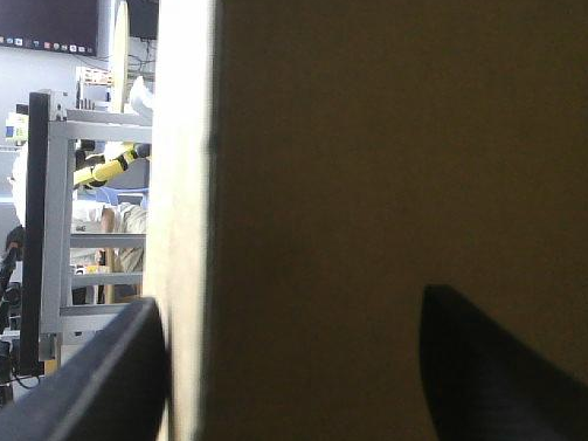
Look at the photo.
So how far away from us is the spot at column 108, row 388 in this picture in feet?
Answer:
0.3 feet
Give the depth of the spot at column 505, row 362 relative to the camera. (in feet)
Answer:
0.3 feet
How much distance separates the camera from the spot at column 59, row 236 in feet?
Answer:
4.8 feet
Work out how far the spot at column 29, row 85 is from the camera's viewpoint. (in feet)
Answer:
15.6 feet
Could you estimate how far the spot at column 33, row 281 is from the camera in feet?
Answer:
4.8 feet
What's the distance to the spot at column 8, row 378 from the camera position in feet?
Answer:
5.3 feet
